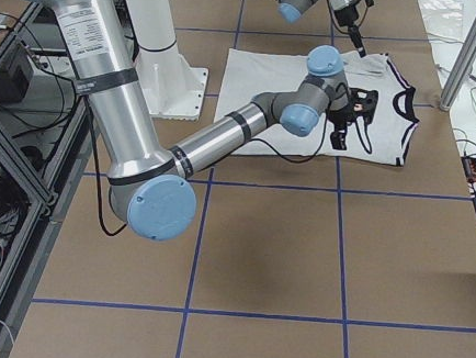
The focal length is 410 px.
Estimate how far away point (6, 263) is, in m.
1.872
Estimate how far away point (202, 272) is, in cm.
108.5
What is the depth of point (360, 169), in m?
1.290
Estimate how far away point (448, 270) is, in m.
1.089
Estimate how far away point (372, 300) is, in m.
1.040
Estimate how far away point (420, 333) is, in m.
0.994
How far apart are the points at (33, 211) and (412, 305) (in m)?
1.870
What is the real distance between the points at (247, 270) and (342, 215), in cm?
32.7
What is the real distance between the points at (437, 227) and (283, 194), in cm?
45.3
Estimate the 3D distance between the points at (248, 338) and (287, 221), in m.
0.352
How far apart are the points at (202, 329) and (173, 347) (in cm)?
7.7
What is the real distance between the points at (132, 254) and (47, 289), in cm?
22.5
